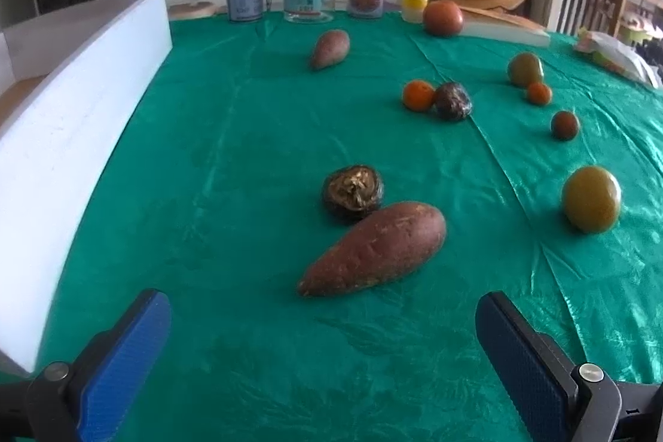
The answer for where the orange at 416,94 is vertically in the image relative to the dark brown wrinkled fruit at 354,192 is up.
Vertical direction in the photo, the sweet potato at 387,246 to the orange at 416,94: up.
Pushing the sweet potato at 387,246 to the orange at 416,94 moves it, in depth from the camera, farther
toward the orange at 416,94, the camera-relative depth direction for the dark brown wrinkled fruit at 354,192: farther
